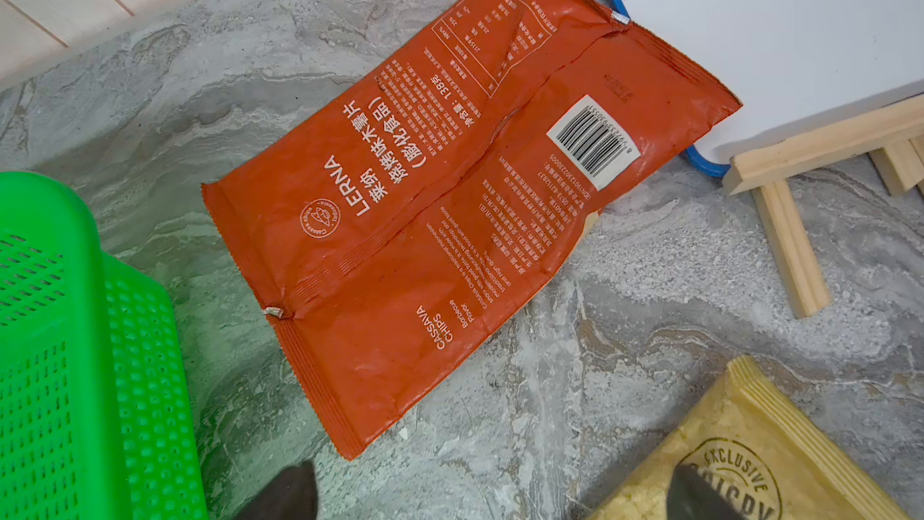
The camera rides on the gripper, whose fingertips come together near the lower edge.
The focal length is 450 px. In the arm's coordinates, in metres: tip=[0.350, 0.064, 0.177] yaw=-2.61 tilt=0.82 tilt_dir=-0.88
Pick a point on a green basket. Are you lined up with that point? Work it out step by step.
Green basket: at (44, 501)
Going straight down, the gripper lands at: (544, 436)
Offset right in the image ≈ -0.298 m
Offset up in the image ≈ -0.038 m
Image right, in the arm's axes = (cos(yaw), sin(yaw)) = (cos(-2.61), sin(-2.61)) = (-0.862, -0.507)
Image up, in the arm's axes = (-sin(yaw), cos(yaw)) = (0.507, -0.862)
Move = offset right × image right + offset up × image up = -0.298 × (-0.862, -0.507) + (-0.038) × (0.507, -0.862) = (0.238, 0.184) m
Target = tip + move = (0.350, 0.064) + (0.238, 0.184) = (0.588, 0.248) m
Length of the move = √(0.238² + 0.184²) = 0.301 m
Lined up (within 0.02 m)? 0.301 ≥ 0.02, so no
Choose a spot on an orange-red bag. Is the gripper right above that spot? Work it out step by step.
Orange-red bag: at (398, 224)
Going straight down, the gripper lands at: (544, 436)
Offset right in the image ≈ -0.090 m
Offset up in the image ≈ 0.118 m
Image right, in the arm's axes = (cos(yaw), sin(yaw)) = (cos(-2.61), sin(-2.61)) = (-0.862, -0.507)
Image up, in the arm's axes = (-sin(yaw), cos(yaw)) = (0.507, -0.862)
Move = offset right × image right + offset up × image up = -0.090 × (-0.862, -0.507) + 0.118 × (0.507, -0.862) = (0.137, -0.056) m
Target = tip + move = (0.350, 0.064) + (0.137, -0.056) = (0.487, 0.008) m
Length of the move = √(0.137² + (-0.056)²) = 0.148 m
Lined up (within 0.02 m)? 0.148 ≥ 0.02, so no
